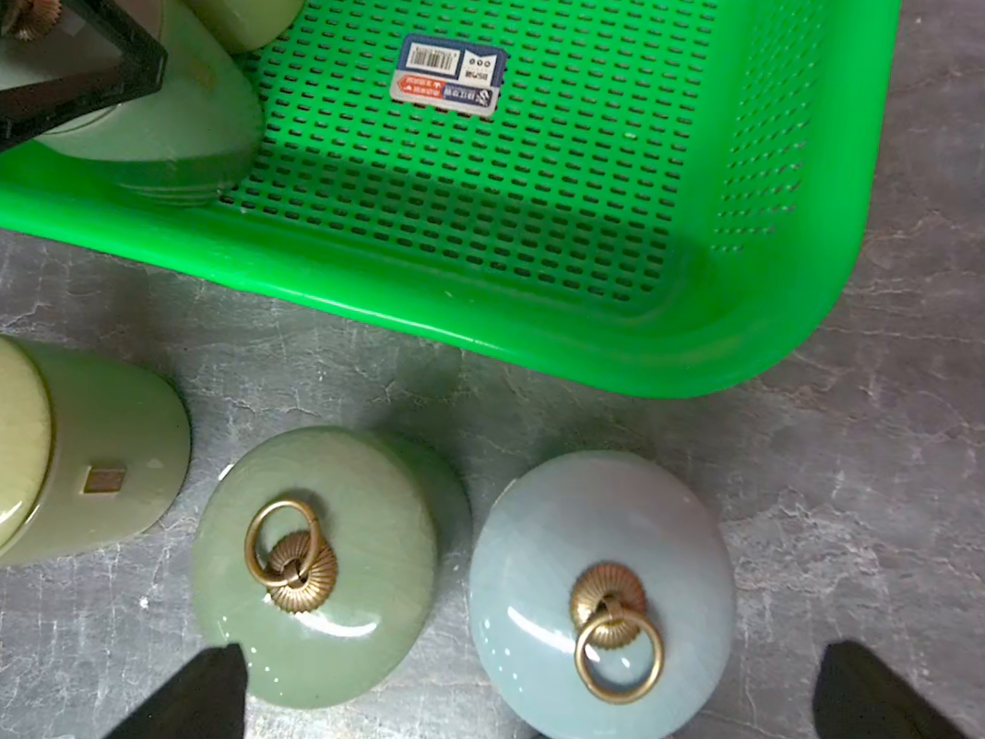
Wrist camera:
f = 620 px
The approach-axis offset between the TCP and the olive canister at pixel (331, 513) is 86 mm.
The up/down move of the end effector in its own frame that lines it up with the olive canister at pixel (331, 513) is 44 mm down.
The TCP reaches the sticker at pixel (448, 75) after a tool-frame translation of 39 mm to the left, 56 mm up and 274 mm forward.
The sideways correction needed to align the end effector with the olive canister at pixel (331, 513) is 60 mm to the left.
